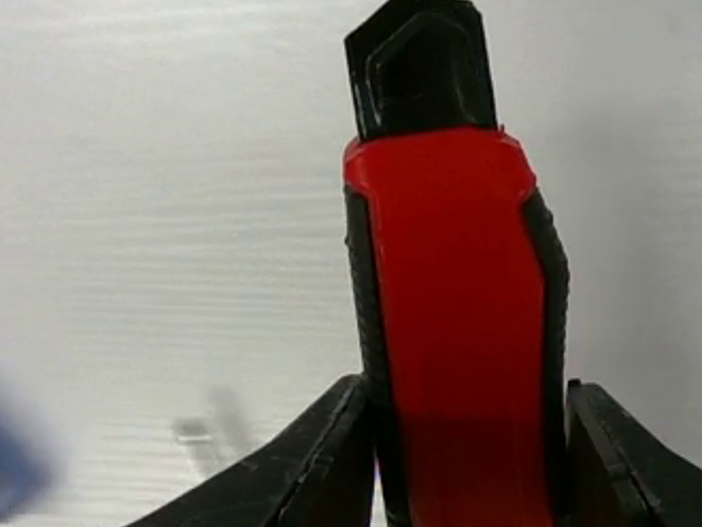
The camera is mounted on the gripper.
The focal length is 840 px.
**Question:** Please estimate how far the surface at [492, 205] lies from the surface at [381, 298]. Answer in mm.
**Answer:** 21 mm

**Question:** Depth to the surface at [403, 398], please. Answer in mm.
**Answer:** 122 mm

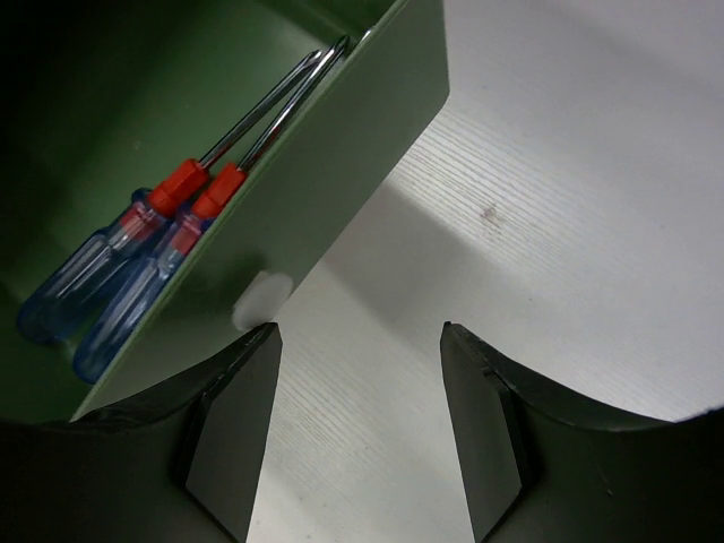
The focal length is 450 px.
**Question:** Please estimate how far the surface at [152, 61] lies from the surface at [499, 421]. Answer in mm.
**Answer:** 200 mm

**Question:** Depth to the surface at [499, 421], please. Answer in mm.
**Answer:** 83 mm

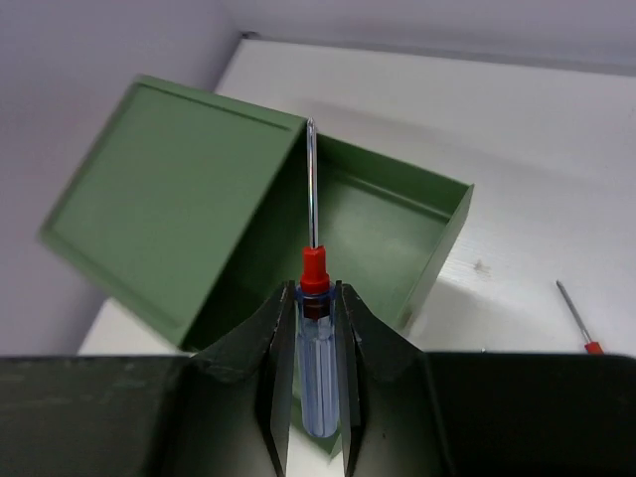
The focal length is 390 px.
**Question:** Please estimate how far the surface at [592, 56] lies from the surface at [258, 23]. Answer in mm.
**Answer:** 490 mm

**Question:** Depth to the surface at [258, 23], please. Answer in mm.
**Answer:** 658 mm

